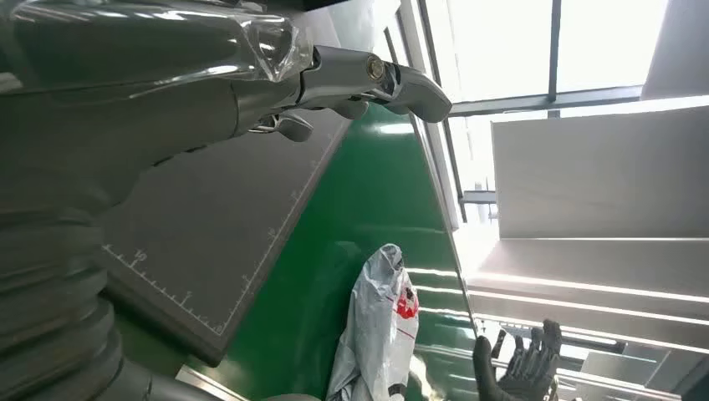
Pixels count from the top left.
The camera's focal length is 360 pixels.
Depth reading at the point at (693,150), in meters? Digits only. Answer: 2.42
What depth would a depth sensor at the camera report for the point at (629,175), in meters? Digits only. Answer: 2.68
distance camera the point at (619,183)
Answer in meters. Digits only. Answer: 2.73
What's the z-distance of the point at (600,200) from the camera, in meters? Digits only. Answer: 2.86
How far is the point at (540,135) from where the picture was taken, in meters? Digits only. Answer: 2.82
